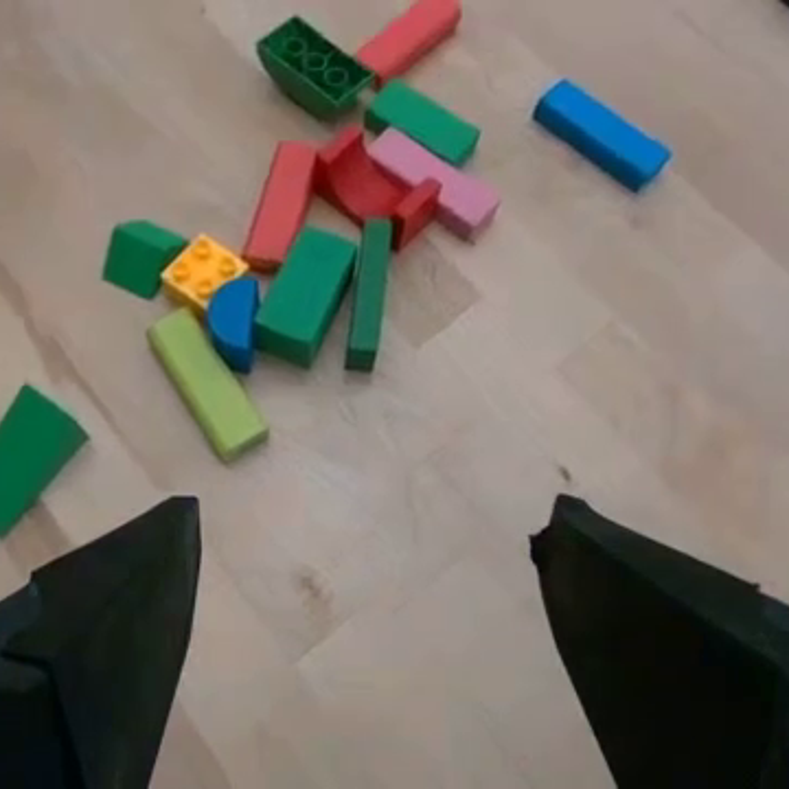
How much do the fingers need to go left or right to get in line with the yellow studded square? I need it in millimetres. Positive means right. -61
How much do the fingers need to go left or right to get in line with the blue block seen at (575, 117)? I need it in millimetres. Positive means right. +137
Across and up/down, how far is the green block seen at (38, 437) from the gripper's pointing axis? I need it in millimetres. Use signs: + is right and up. [-135, -73]
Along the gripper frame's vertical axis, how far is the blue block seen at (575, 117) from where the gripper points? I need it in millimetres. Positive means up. +65
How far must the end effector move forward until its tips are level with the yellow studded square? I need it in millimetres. 257
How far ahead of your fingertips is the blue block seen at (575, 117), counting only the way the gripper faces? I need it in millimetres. 331
